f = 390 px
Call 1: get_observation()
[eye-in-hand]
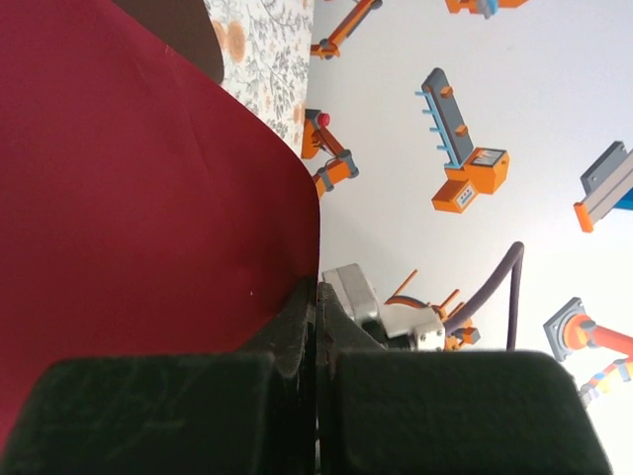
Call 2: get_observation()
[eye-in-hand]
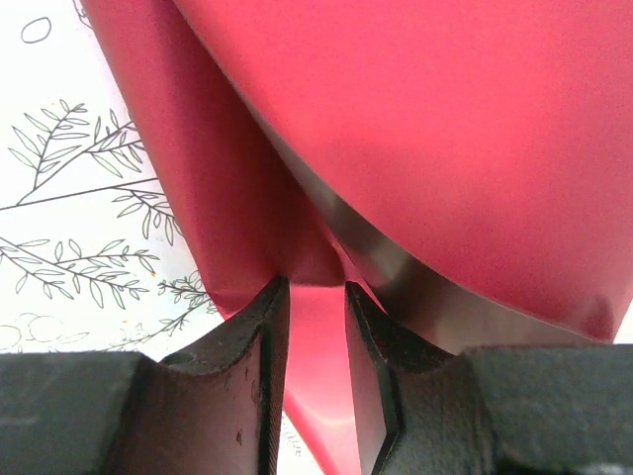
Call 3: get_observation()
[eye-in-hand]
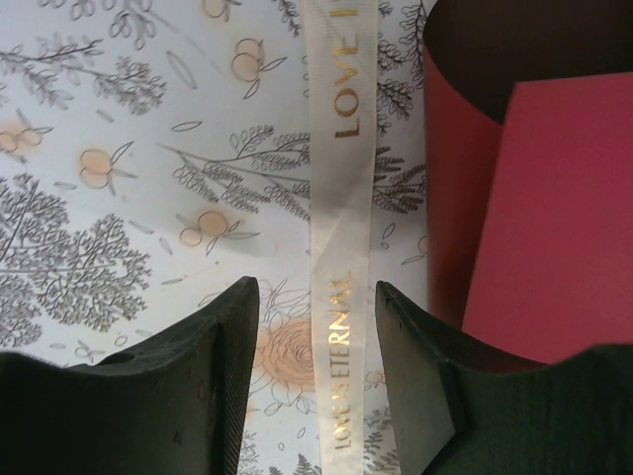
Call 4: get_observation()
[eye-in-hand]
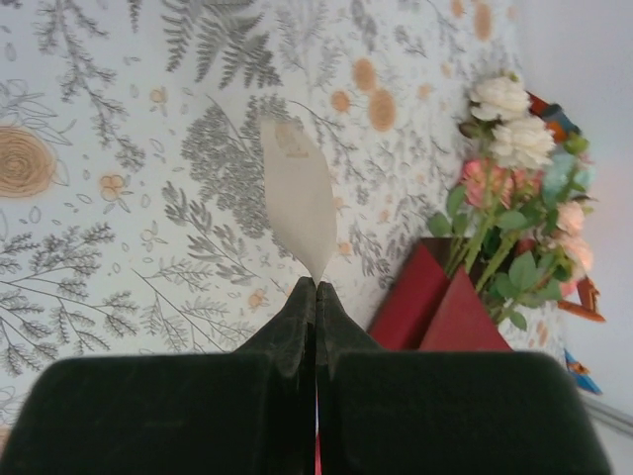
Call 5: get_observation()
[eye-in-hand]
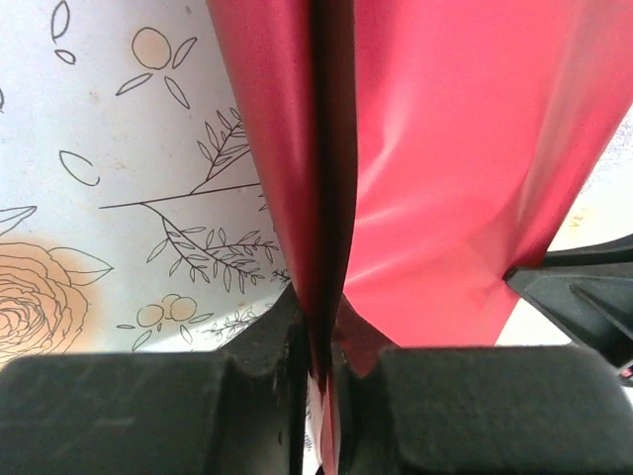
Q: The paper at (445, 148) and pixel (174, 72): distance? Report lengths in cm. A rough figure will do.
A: 11 cm
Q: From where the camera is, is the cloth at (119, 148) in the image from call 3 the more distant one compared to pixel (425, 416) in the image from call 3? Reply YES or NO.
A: YES
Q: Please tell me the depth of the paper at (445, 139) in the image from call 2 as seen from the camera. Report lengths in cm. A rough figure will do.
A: 14 cm
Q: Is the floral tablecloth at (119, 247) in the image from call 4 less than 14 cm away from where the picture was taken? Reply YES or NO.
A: NO
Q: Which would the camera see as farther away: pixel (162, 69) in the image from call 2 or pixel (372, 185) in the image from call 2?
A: pixel (372, 185) in the image from call 2
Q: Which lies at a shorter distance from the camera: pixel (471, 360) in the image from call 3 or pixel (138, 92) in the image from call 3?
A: pixel (471, 360) in the image from call 3
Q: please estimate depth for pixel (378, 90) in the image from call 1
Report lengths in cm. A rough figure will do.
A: 69 cm
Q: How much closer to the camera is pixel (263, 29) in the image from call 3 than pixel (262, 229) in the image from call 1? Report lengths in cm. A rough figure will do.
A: 3 cm
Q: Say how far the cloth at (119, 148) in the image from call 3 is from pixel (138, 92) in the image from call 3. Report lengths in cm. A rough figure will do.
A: 2 cm
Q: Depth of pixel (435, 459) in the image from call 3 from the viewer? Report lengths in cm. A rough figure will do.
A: 7 cm
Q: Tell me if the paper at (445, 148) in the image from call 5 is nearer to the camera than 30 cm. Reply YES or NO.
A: YES
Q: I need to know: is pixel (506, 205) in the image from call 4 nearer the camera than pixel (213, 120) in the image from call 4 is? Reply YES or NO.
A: NO
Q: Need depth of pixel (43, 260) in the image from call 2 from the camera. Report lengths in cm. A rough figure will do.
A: 11 cm
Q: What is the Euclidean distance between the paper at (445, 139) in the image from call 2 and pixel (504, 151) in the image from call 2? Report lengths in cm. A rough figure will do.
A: 3 cm
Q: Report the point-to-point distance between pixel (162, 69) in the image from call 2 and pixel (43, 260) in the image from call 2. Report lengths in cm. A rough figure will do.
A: 7 cm
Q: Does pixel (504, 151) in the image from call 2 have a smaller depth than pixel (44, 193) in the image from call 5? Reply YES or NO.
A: NO
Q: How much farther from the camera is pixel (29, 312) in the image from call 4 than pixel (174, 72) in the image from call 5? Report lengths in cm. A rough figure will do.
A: 14 cm
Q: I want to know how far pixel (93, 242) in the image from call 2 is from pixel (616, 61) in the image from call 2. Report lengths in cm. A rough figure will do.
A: 21 cm
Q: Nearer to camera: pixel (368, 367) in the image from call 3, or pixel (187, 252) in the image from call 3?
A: pixel (187, 252) in the image from call 3
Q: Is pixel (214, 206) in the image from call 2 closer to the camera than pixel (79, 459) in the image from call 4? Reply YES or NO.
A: NO
